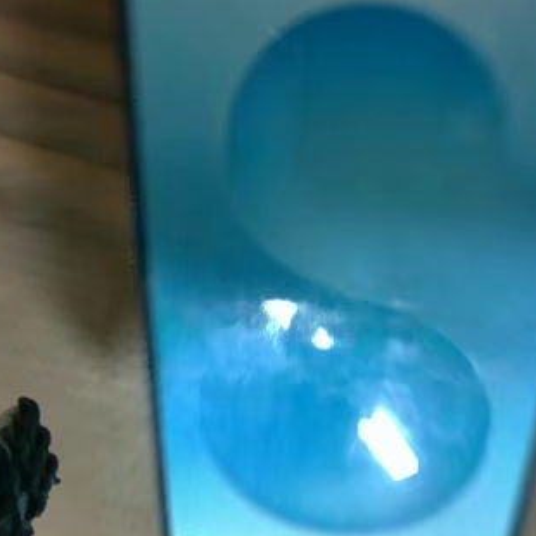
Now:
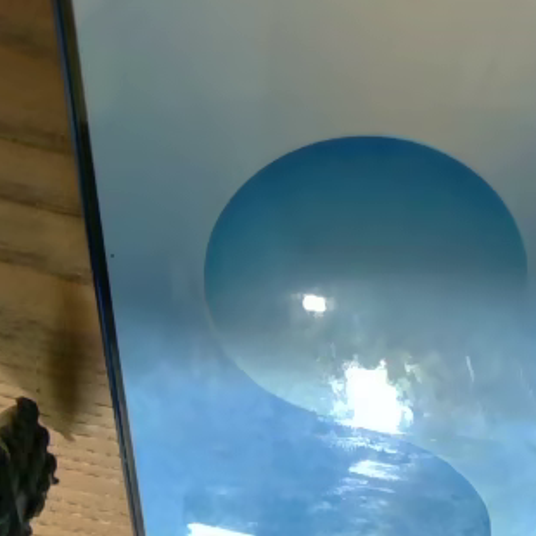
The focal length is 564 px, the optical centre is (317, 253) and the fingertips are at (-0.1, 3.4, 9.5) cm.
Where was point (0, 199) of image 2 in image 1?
[58, 90]
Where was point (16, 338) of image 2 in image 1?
[56, 228]
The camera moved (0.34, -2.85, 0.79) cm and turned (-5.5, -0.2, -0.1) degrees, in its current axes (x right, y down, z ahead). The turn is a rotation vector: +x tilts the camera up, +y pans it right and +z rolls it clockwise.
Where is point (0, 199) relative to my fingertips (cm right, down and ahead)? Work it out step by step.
In image 1: (58, 90)
Lens distortion: small
Corrected for the turn = (58, 90) rotated by (5.5, 0.2, 0.1) degrees = (52, 29)
Shift in y = 29 − 199 = -170 px
Pixels from centre = 29 − 253 = -224 px
Depth = (focal length × move down − pixels from centre × move ahead) ÷ shift = (564 × (-2.85) − (-224) × 0.79) ÷ (-170) = (-1607.4 − (-176.96)) ÷ (-170) = -1430.44 ÷ (-170) = 8.4 cm
Right of the camera = (x − centre x) × depth ÷ focal length = (0 − 317) × 8.4 ÷ 564 = -4.7 cm
Down from the camera = (y − centre y) × depth ÷ focal length = (199 − 253) × 8.4 ÷ 564 = -0.8 cm
From the fingertips = (right, down, depth) − fingertips = (-4.7, -0.8, 8.4) − (-0.1, 3.4, 9.5) = (-4.6, -4.2, -1.1) cm
Between the fingers? no
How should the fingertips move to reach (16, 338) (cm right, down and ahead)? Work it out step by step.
In image 1: (56, 228)
Lens distortion: small
Corrected for the turn = (56, 228) rotated by (5.5, 0.2, 0.1) degrees = (56, 173)
Shift in y = 173 − 338 = -165 px
Pixels from centre = 173 − 253 = -80 px
Depth = (focal length × move down − pixels from centre × move ahead) ÷ shift = (564 × (-2.85) − (-80) × 0.79) ÷ (-165) = (-1607.4 − (-63.2)) ÷ (-165) = -1544.2 ÷ (-165) = 9.4 cm
Right of the camera = (x − centre x) × depth ÷ focal length = (16 − 317) × 9.4 ÷ 564 = -5.0 cm
Down from the camera = (y − centre y) × depth ÷ focal length = (338 − 253) × 9.4 ÷ 564 = 1.4 cm
From the fingertips = (right, down, depth) − fingertips = (-5.0, 1.4, 9.4) − (-0.1, 3.4, 9.5) = (-4.9, -2.0, -0.1) cm
Between the fingers? maybe
